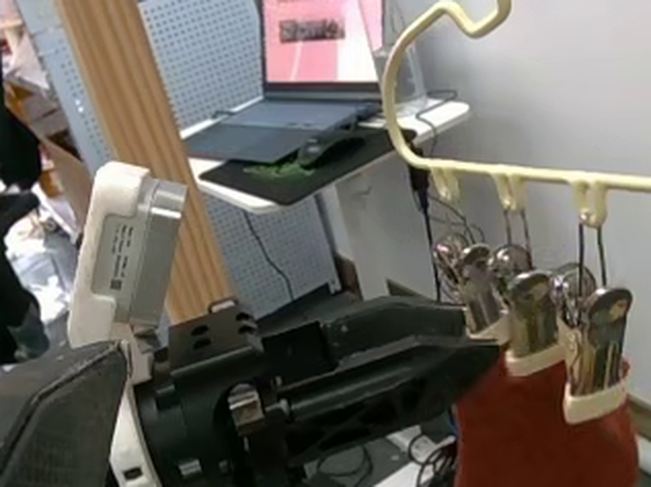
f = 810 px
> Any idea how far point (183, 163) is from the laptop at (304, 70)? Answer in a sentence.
The distance separating point (183, 163) and the laptop at (304, 70) is roughly 0.956 meters.
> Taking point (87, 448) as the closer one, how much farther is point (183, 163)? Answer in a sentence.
Seen from the camera, point (183, 163) lies further off than point (87, 448) by about 0.458 meters.
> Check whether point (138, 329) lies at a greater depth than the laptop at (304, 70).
no
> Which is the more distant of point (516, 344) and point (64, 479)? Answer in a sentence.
In terms of distance to the camera, between point (516, 344) and point (64, 479) the larger belongs to point (516, 344).
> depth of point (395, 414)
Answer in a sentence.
Point (395, 414) is at a depth of 0.244 meters.
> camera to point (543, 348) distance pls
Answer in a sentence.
Relative to the camera, point (543, 348) sits at a depth of 0.255 meters.
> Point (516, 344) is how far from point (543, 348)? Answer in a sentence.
Between point (543, 348) and point (516, 344), the distance is 0.009 meters.
